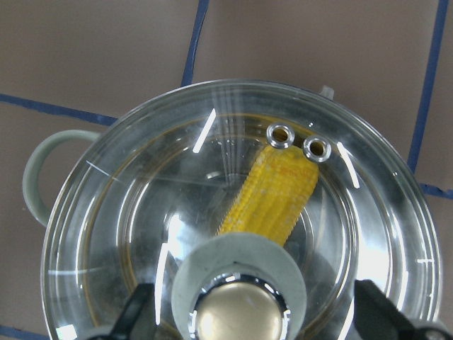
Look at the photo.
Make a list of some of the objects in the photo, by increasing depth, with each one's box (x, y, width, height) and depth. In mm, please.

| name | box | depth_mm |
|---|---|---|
| yellow corn cob | [219, 146, 100, 100] | 236 |
| clear glass pot lid | [42, 80, 399, 260] | 282 |

